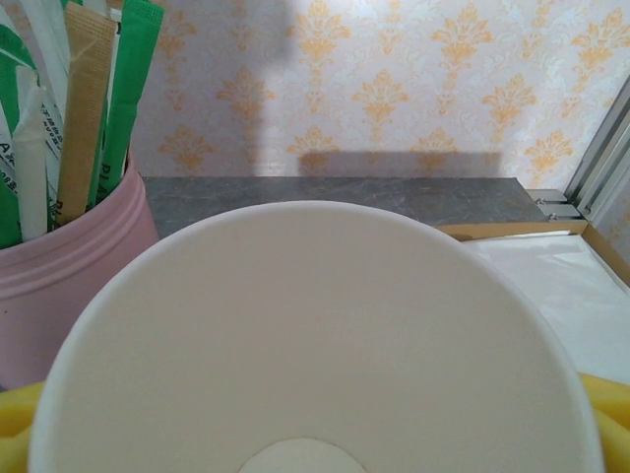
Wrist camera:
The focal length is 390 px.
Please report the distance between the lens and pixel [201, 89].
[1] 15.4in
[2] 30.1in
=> 1
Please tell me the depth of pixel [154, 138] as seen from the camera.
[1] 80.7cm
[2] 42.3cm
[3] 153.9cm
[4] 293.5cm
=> 2
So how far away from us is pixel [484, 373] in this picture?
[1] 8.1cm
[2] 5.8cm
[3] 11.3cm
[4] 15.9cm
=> 1
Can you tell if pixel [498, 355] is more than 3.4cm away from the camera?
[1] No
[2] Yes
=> 2
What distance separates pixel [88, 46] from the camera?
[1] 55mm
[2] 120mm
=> 2
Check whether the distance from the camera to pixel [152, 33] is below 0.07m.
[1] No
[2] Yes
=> 1
